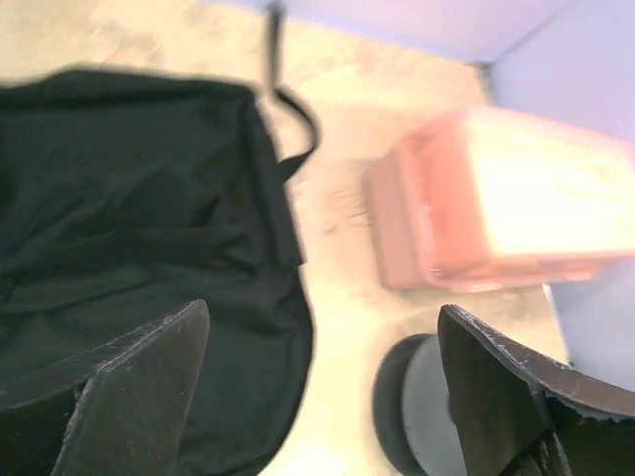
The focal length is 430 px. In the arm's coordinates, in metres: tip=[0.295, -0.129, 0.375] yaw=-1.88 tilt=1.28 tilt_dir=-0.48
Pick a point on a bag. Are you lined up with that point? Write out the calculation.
Bag: pixel (106, 228)
Where the gripper would land if it went straight down: (156, 380)
Gap right in the picture ≈ -0.074 m
Gap up in the picture ≈ 0.113 m
Picture right, in the arm's axes = (cos(yaw), sin(yaw)) = (cos(-1.88), sin(-1.88)) = (-0.304, -0.953)
Picture up, in the arm's axes = (-sin(yaw), cos(yaw)) = (0.953, -0.304)
Move = gap right × picture right + gap up × picture up = -0.074 × (-0.304, -0.953) + 0.113 × (0.953, -0.304) = (0.130, 0.036) m
Goal = tip + move = (0.295, -0.129) + (0.130, 0.036) = (0.425, -0.093) m
Distance to move = √(0.130² + 0.036²) = 0.135 m
Lined up (within 0.02 m)? 0.135 ≥ 0.02, so no
